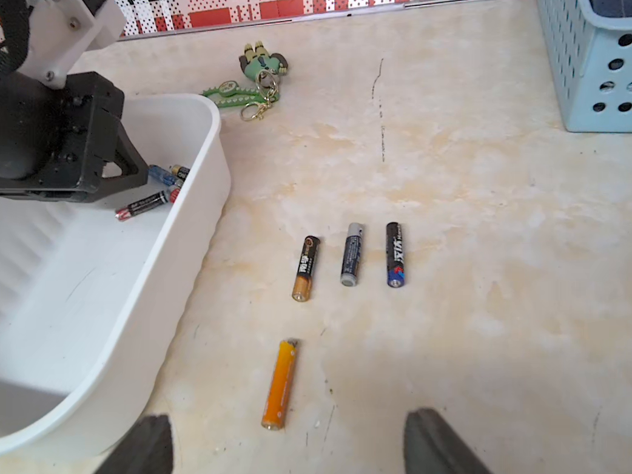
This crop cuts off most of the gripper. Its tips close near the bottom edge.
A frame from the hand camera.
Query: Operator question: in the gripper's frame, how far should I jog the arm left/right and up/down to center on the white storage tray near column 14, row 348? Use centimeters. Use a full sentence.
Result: Move the gripper 18.9 cm to the left and 11.7 cm down.
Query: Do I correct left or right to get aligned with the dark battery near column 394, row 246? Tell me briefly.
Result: Right, no doubt.
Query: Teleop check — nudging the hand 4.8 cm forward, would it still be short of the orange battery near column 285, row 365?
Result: yes
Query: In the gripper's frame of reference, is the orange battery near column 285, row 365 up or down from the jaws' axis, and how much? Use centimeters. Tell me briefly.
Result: You'd move 8.5 cm down.
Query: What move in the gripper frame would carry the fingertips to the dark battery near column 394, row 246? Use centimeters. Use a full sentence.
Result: Go 6.9 cm to the right, 4.6 cm down and 16.2 cm forward.
